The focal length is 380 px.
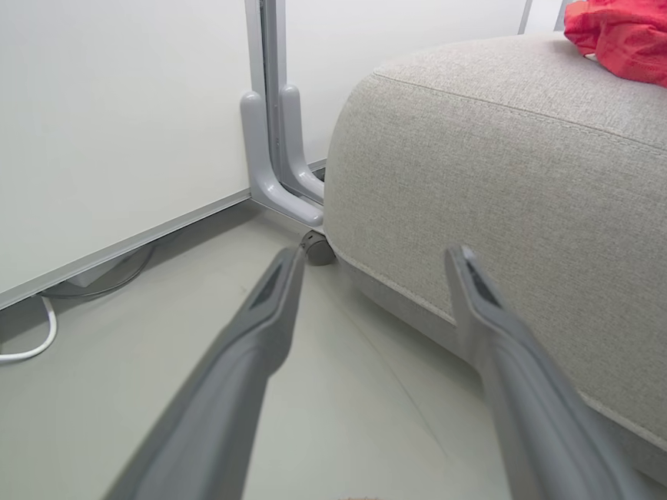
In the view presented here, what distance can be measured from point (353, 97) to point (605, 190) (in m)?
0.264

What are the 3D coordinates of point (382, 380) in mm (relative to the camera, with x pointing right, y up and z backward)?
(62, -162, -465)

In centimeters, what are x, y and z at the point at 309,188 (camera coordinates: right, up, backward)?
(-4.1, 11.3, -69.3)

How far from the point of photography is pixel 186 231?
70.2 cm

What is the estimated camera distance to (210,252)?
2.158 feet

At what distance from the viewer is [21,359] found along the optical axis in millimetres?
493

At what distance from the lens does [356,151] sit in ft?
1.268

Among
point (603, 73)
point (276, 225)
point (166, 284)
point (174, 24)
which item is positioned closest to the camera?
point (603, 73)

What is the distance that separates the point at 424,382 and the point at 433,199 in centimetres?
24.9

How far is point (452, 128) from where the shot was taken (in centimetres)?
30.3

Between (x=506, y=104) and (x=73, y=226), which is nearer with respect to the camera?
(x=506, y=104)

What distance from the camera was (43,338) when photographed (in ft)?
1.696

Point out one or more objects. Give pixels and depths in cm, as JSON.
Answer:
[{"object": "seat", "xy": [623, 218], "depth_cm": 22.8}, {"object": "grey post", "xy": [271, 119], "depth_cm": 65.4}]

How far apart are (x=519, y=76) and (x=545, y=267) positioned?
16.6 centimetres

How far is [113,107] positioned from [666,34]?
0.561 meters

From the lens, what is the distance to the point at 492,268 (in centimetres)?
31.4

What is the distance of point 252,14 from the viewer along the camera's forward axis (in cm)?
53.3

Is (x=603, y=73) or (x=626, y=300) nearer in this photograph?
(x=626, y=300)
